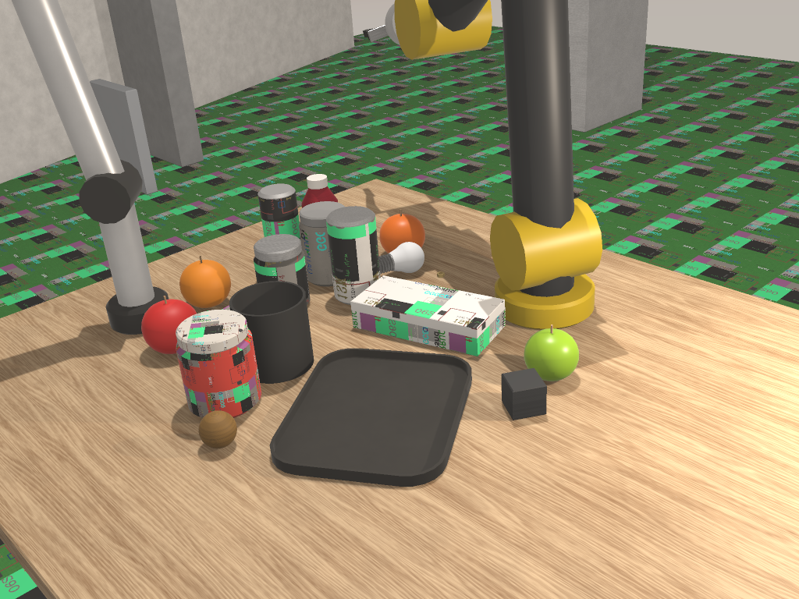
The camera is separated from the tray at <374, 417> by 94.5 cm.
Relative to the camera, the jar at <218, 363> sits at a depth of 92.5 cm.
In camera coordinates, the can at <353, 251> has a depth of 114.6 cm.
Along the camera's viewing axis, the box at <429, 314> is 106.8 cm out.
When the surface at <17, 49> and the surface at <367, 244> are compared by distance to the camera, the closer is the surface at <367, 244>.
